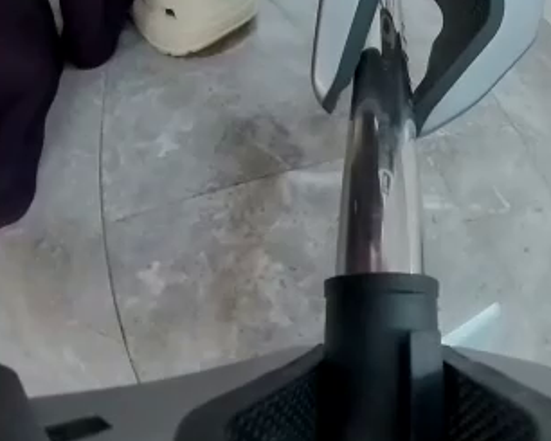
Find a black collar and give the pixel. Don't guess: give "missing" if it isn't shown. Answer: 382,359
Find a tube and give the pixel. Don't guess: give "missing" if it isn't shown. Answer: 386,177
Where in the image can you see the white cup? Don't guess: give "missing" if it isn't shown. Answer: missing
